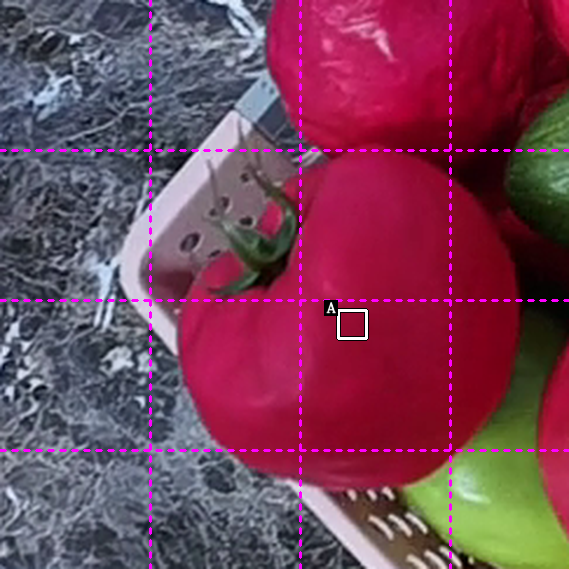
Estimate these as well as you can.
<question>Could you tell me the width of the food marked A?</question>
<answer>The food marked A: about 7 centimeters.</answer>
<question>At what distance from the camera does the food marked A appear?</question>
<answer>Depth: 15 centimeters.</answer>
